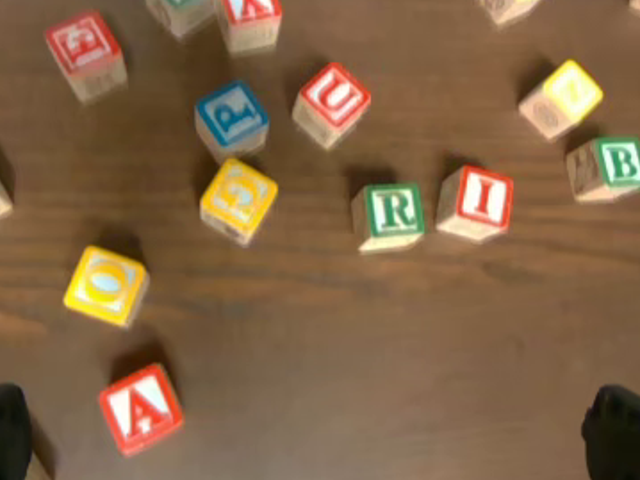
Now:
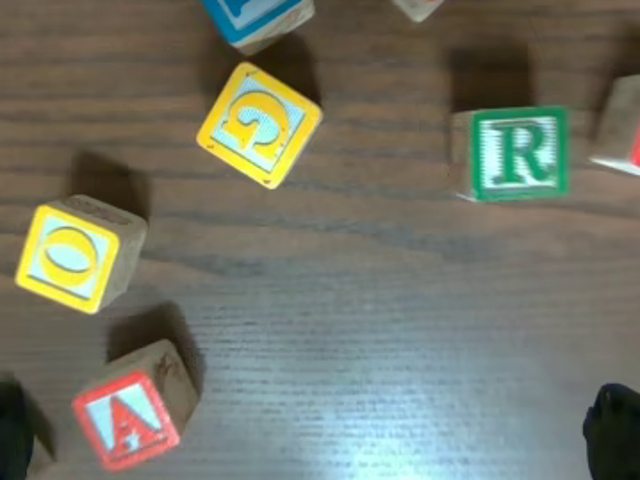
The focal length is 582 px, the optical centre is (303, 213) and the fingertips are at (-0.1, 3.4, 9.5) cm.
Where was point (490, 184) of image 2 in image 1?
[381, 229]
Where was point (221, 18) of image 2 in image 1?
[216, 133]
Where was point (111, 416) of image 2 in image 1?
[129, 405]
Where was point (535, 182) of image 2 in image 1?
[405, 227]
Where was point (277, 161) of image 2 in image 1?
[251, 216]
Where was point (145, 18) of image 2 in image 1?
[154, 144]
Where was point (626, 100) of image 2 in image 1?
[448, 188]
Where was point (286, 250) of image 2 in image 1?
[249, 293]
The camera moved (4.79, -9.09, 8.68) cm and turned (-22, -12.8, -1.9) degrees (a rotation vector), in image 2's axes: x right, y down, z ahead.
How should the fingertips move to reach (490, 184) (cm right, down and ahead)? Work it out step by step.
Same point in image 1: (381, 229)
Lens distortion: small
With the camera's turn undone = (381, 229) rotated by (22, 12.8, 1.9) degrees = (535, -6)
Shift in y = -6 − 184 = -190 px
Pixels from centre = -6 − 213 = -219 px
Depth = (focal length × move down − pixels from centre × move ahead) / shift = (582 × (-9.09) − (-219) × 8.68) / (-190) = (-5290.38 − (-1900.92)) / (-190) = -3389.46 / (-190) = 17.8 cm
Right of the camera = (x − centre x) × depth / focal length = (490 − 303) × 17.8 / 582 = 5.7 cm
Down from the camera = (y − centre y) × depth / focal length = (184 − 213) × 17.8 / 582 = -0.9 cm
Offset = (right, down, depth) − fingertips = (5.7, -0.9, 17.8) − (-0.1, 3.4, 9.5) = (5.8, -4.3, 8.3) cm
Between the fingers? no
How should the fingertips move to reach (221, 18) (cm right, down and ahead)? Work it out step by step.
Same point in image 1: (216, 133)
Lens distortion: small
With the camera's turn undone = (216, 133) rotated by (22, 12.8, 1.9) degrees = (353, -121)
Shift in y = -121 − 18 = -139 px
Pixels from centre = -121 − 213 = -334 px
Depth = (focal length × move down − pixels from centre × move ahead) / shift = (582 × (-9.09) − (-334) × 8.68) / (-139) = (-5290.38 − (-2899.12)) / (-139) = -2391.26 / (-139) = 17.2 cm
Right of the camera = (x − centre x) × depth / focal length = (221 − 303) × 17.2 / 582 = -2.4 cm
Down from the camera = (y − centre y) × depth / focal length = (18 − 213) × 17.2 / 582 = -5.8 cm
Offset = (right, down, depth) − fingertips = (-2.4, -5.8, 17.2) − (-0.1, 3.4, 9.5) = (-2.3, -9.2, 7.7) cm
Between the fingers? no
